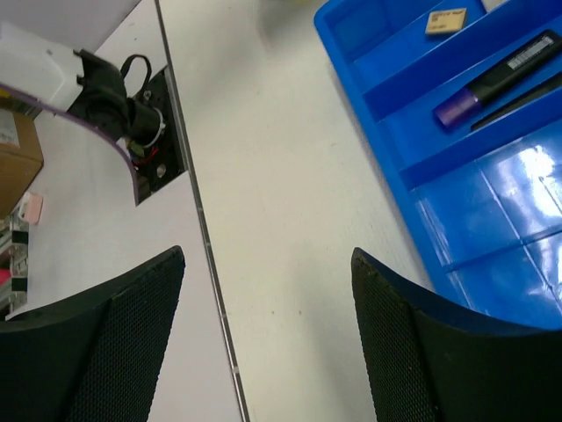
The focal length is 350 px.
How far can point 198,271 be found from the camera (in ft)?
1.510

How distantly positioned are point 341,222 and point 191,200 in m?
0.229

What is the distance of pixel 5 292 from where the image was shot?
28.94 inches

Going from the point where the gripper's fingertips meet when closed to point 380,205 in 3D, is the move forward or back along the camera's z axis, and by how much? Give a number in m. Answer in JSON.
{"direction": "forward", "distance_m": 0.195}

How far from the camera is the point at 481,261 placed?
28.5 centimetres

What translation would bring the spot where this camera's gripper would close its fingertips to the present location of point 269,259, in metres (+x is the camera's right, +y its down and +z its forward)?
(-0.008, 0.034, 0.255)

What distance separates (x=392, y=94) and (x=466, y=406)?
11.96 inches

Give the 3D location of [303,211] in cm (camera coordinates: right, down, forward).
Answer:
(2.5, -0.5, 39.1)

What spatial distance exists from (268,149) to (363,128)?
179mm

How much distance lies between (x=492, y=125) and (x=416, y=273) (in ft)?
0.459

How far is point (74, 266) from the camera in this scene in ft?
2.089

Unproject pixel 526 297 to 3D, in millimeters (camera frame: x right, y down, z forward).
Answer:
(192, 64, 266)

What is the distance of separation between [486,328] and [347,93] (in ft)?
0.836

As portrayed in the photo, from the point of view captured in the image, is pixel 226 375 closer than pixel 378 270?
No

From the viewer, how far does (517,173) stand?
28.2 centimetres

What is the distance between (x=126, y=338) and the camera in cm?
9.4

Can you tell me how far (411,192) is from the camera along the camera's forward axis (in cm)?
31.8

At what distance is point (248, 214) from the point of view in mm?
432

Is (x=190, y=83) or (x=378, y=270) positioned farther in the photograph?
(x=190, y=83)

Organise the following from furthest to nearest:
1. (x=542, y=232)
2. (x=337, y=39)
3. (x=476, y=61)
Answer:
(x=337, y=39)
(x=476, y=61)
(x=542, y=232)

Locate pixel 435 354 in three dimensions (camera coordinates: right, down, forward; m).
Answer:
(0.031, 0.028, 0.068)

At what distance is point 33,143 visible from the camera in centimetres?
79.3

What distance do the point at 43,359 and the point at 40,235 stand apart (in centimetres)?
82.4

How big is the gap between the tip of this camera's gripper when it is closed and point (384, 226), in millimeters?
218

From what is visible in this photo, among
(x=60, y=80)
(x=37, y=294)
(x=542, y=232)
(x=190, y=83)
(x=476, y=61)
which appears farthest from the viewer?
(x=37, y=294)

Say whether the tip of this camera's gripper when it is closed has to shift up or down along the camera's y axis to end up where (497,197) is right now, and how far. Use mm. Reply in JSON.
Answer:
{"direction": "up", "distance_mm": 32}

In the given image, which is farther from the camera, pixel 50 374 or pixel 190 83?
pixel 190 83
